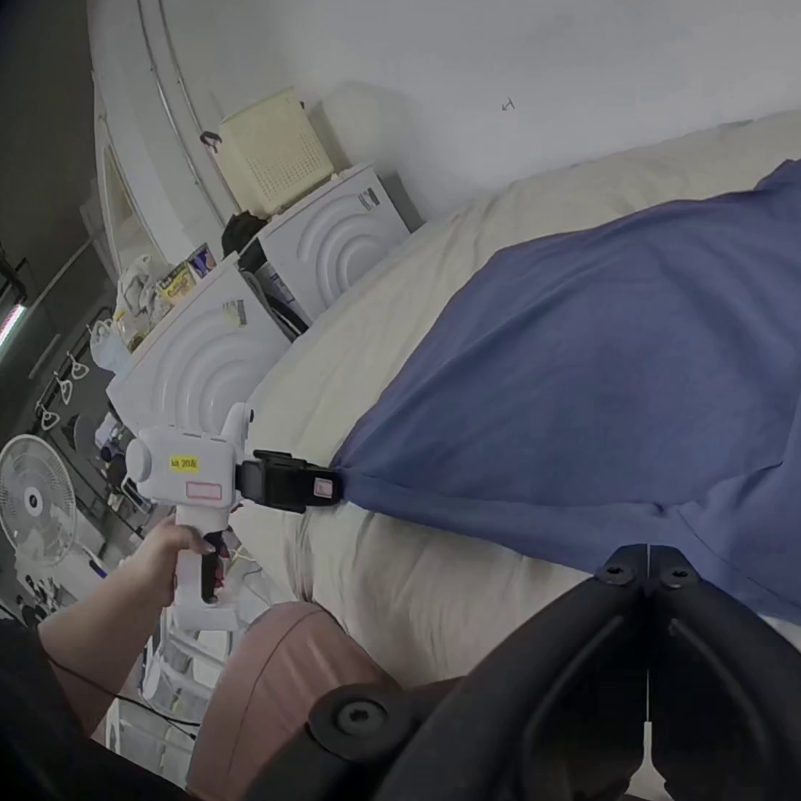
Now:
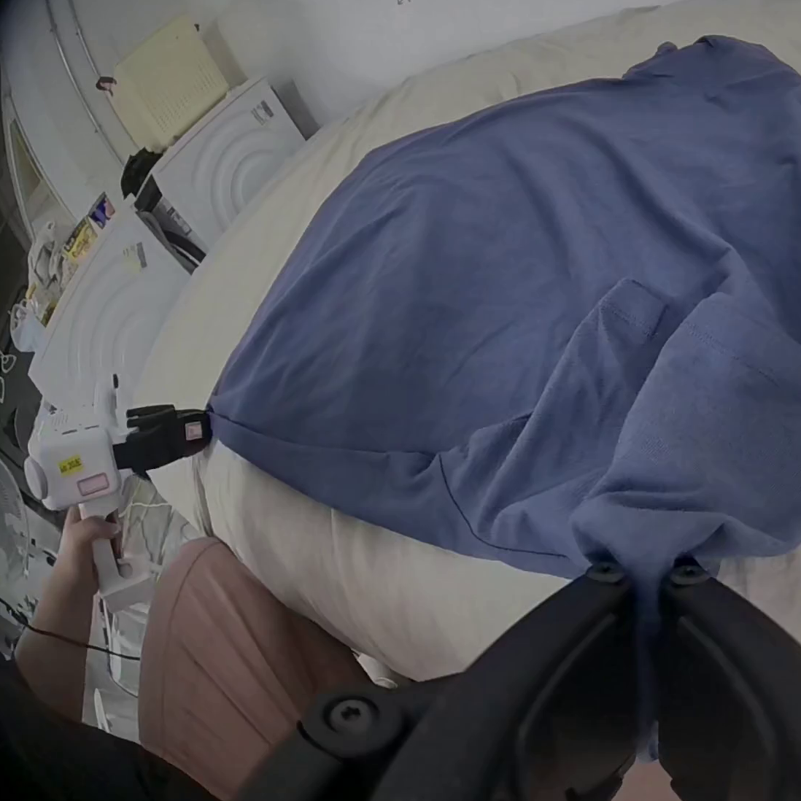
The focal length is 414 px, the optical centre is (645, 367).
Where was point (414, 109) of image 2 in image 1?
[535, 213]
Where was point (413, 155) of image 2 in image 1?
[553, 257]
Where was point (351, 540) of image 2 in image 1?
hidden
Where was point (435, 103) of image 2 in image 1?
[557, 209]
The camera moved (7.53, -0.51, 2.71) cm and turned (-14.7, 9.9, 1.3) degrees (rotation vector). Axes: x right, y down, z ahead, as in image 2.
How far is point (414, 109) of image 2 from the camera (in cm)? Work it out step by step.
Same point in image 1: (535, 213)
Lens distortion: too large to triangulate
Estimated depth ~ 59.4 cm
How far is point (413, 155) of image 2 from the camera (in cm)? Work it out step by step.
Same point in image 1: (553, 257)
Lens distortion: too large to triangulate
Estimated depth ~ 42.0 cm
